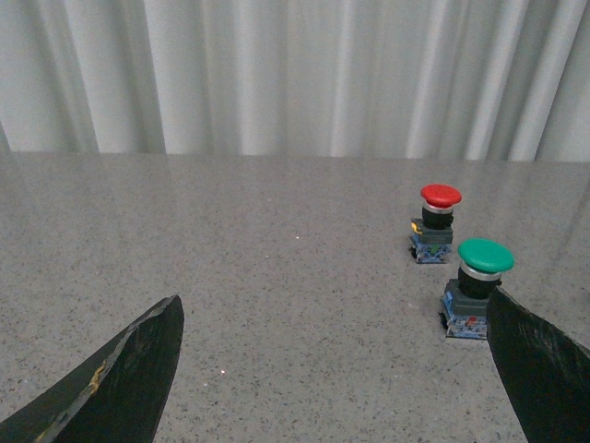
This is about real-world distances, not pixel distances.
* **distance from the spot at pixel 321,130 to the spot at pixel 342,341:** 45.2 centimeters
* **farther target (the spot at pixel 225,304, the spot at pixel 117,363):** the spot at pixel 225,304
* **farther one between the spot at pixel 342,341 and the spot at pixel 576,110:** the spot at pixel 576,110
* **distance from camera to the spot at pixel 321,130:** 65.6 centimeters
